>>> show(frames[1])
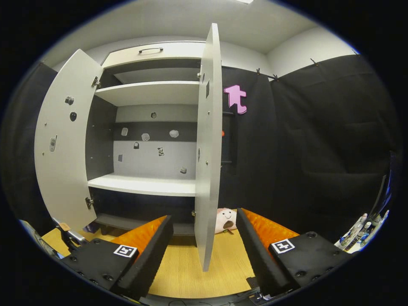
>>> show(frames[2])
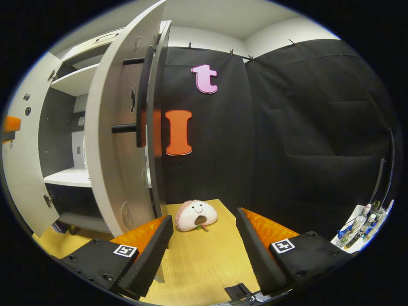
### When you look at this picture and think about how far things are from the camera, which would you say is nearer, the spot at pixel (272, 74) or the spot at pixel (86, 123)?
the spot at pixel (86, 123)

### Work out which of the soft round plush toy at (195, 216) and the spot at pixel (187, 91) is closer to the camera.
the soft round plush toy at (195, 216)

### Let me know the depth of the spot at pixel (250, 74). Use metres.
0.881 metres

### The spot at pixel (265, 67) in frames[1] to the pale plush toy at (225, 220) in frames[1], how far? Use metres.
1.630 metres

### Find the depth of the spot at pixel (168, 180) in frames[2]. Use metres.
0.797 metres

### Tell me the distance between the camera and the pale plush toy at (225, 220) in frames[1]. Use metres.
0.637 metres

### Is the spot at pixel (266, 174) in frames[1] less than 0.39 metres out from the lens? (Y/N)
N

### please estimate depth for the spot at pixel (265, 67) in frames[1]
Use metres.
1.089 metres

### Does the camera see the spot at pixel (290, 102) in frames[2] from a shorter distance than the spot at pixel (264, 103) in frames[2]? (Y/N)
Y

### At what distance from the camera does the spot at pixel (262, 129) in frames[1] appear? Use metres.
0.951 metres

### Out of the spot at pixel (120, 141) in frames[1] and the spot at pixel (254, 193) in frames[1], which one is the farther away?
the spot at pixel (254, 193) in frames[1]

